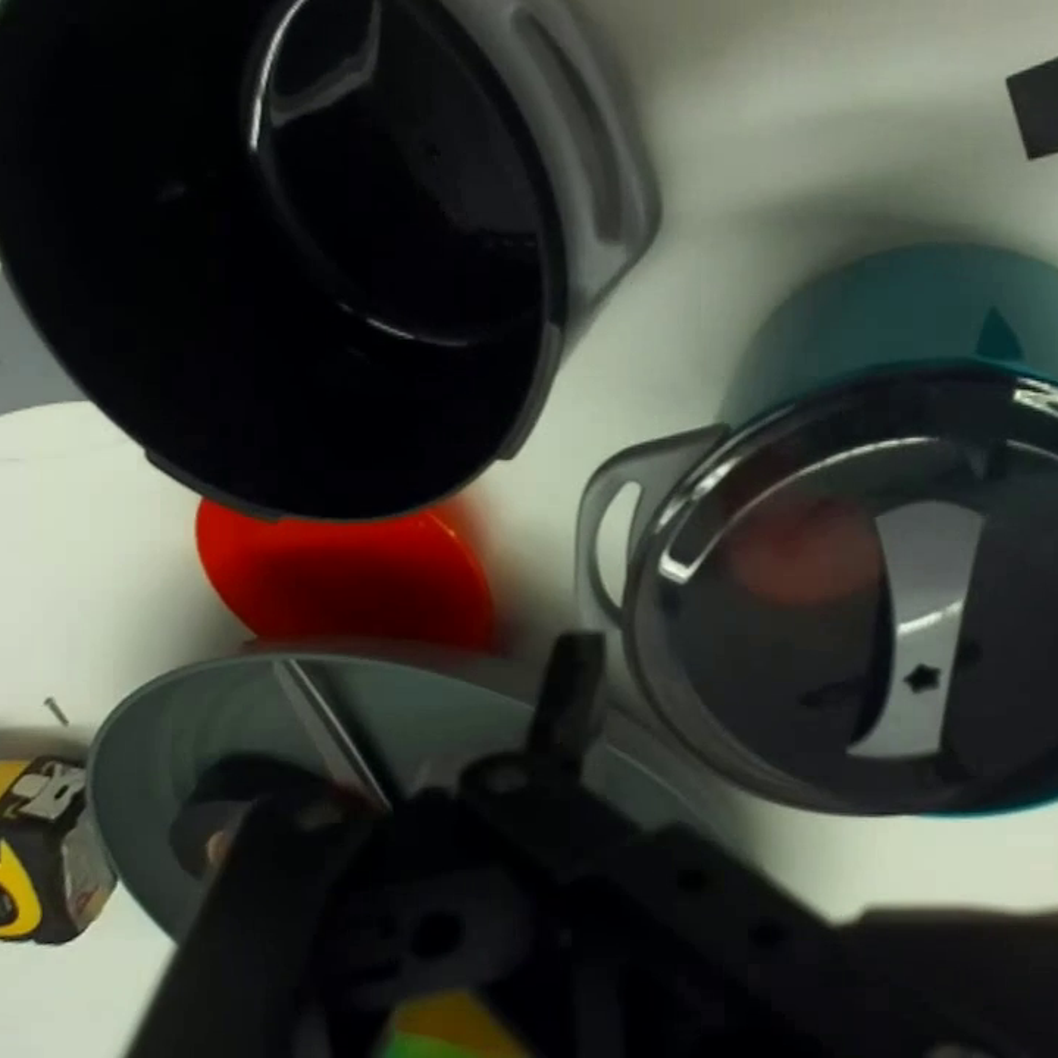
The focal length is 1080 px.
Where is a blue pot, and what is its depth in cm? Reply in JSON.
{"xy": [957, 315], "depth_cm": 20.6}
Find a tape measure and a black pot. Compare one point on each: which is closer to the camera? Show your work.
Tape measure: pixel (3, 853), depth ~ 39.2 cm
Black pot: pixel (121, 296), depth ~ 22.6 cm
Compare the depths: 22.6 < 39.2
Closer: black pot
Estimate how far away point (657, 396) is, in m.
0.29
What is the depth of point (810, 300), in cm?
24.9
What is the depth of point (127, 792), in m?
0.37
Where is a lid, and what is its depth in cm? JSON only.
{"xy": [788, 691], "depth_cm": 22.6}
